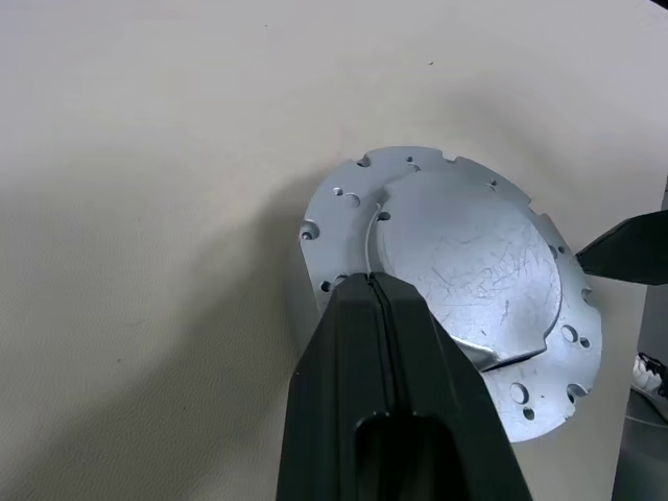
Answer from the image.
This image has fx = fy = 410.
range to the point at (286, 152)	0.165 meters
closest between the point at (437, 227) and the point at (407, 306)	The point at (407, 306)
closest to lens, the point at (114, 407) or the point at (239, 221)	The point at (114, 407)
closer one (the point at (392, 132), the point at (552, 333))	The point at (552, 333)
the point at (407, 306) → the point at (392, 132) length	0.136 meters
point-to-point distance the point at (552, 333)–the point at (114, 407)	0.121 meters
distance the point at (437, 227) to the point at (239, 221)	0.068 meters
